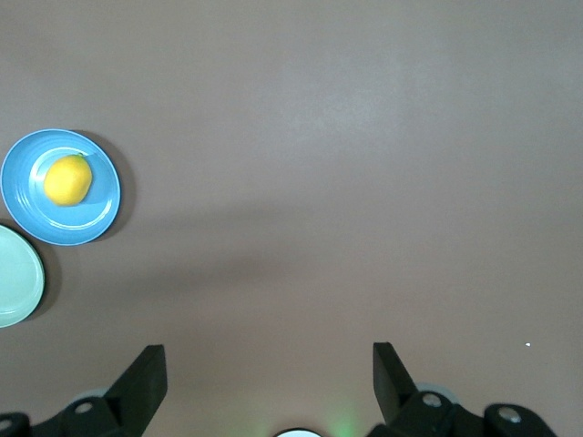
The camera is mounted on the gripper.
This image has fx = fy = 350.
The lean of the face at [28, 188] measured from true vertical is 77 deg.
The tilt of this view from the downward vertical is 11 deg.
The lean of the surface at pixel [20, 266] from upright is 89 deg.
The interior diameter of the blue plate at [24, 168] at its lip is 18 cm.
